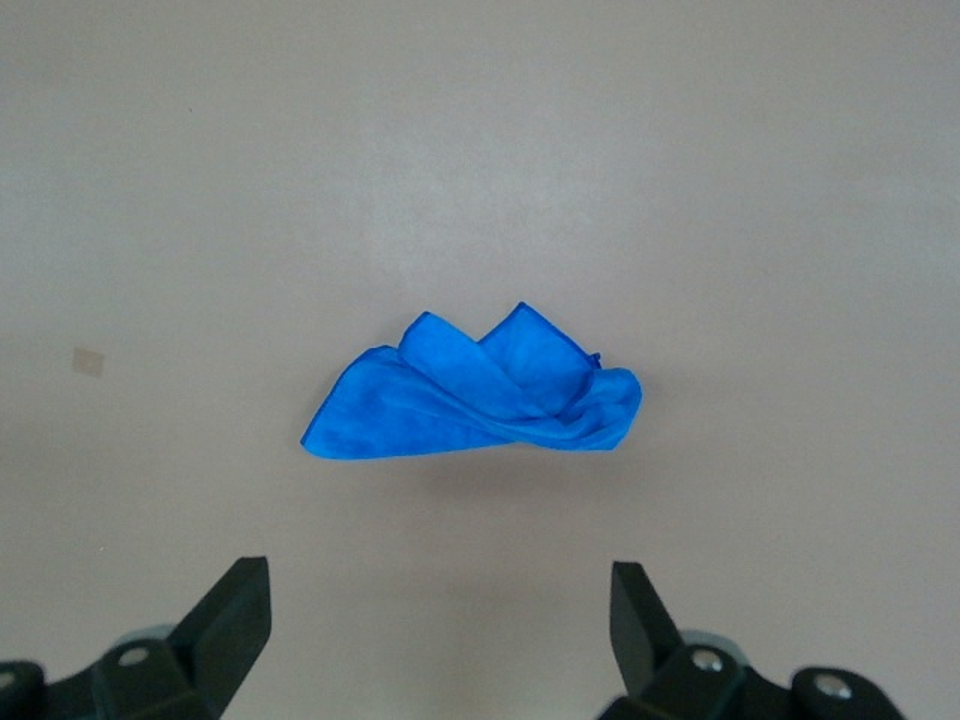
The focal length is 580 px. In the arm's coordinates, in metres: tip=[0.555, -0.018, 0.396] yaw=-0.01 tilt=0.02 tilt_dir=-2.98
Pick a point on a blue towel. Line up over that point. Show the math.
Blue towel: pixel (444, 390)
Where the gripper would land: (477, 377)
Error right in the picture ≈ -0.031 m
Error up in the picture ≈ -0.012 m
Picture right, in the arm's axes = (cos(yaw), sin(yaw)) = (cos(-0.01), sin(-0.01)) = (1.000, -0.010)
Picture up, in the arm's axes = (-sin(yaw), cos(yaw)) = (0.010, 1.000)
Move = error right · picture right + error up · picture up = -0.031 · (1.000, -0.010) + (-0.012) · (0.010, 1.000) = (-0.031, -0.012) m
New position = tip + move = (0.555, -0.018) + (-0.031, -0.012) = (0.524, -0.030) m
Length of the move = √((-0.031)² + (-0.012)²) = 0.033 m
Lined up before the move (within 0.02 m)? 0.033 ≥ 0.02, so no
